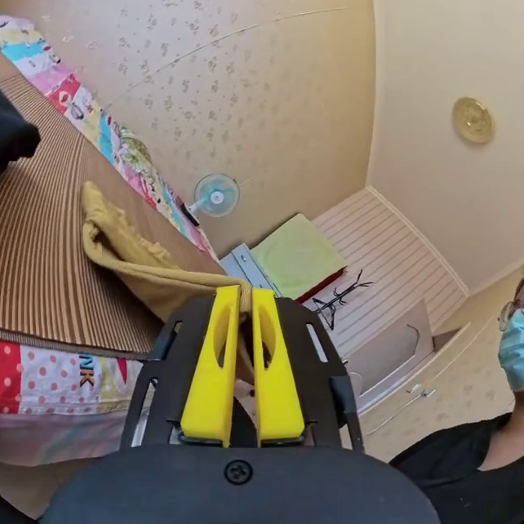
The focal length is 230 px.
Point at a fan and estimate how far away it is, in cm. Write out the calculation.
Pixel: (217, 193)
Opposite edges: (194, 195), (239, 195)
Apparent size = 239 − 194 = 45 px
True size ≈ 34.3 cm
Distance from the camera = focal length × true size ÷ apparent size = 230 × 34.3 ÷ 45 = 175.3 cm
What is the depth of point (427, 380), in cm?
129.6
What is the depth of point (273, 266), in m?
2.538
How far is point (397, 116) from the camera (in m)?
1.607
